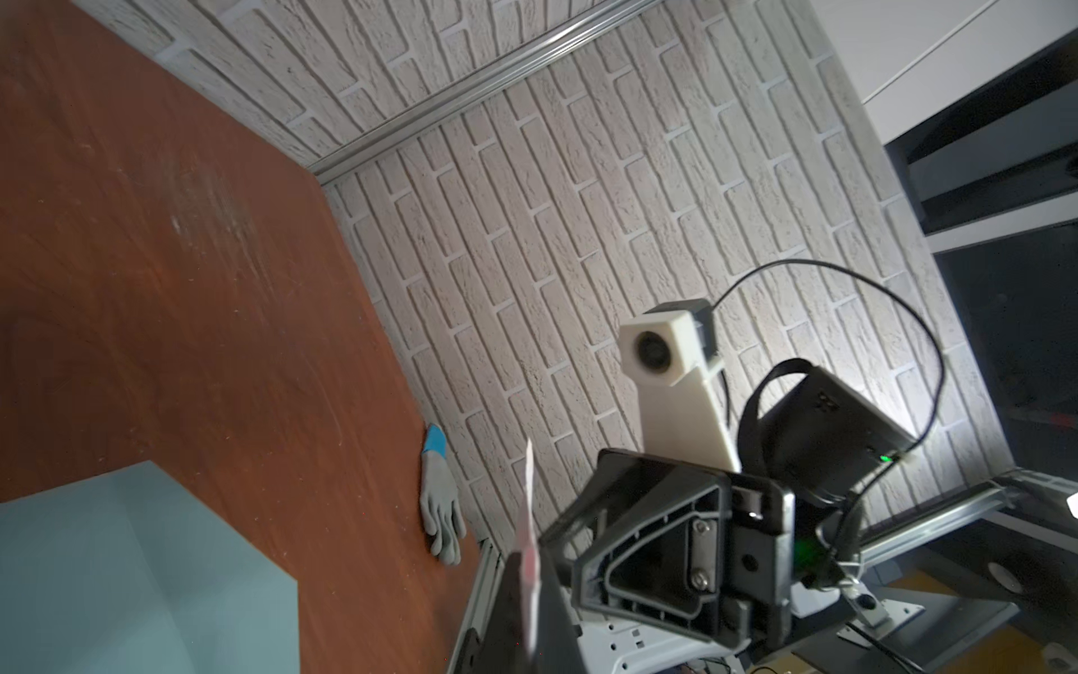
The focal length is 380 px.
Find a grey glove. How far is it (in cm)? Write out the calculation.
Pixel: (439, 497)
Endpoints: (426, 438), (452, 564)
Size in the image = sqrt((452 - 426)^2 + (564 - 438)^2) = 129 px
Real size ≈ 19.4 cm
Distance from the camera = focal length * real size / size in the image = 380 * 19.4 / 129 = 57.1 cm
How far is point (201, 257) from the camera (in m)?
0.353
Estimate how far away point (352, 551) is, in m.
0.380
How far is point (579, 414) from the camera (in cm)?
72.5
